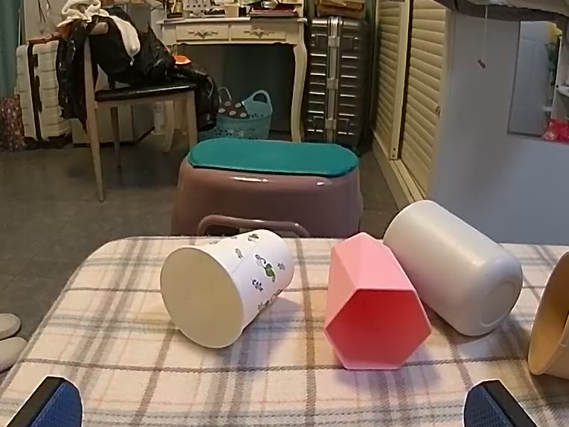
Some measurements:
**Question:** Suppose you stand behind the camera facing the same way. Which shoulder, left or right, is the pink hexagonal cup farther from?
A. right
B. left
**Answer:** B

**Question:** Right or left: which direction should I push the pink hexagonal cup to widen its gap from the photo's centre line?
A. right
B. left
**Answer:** A

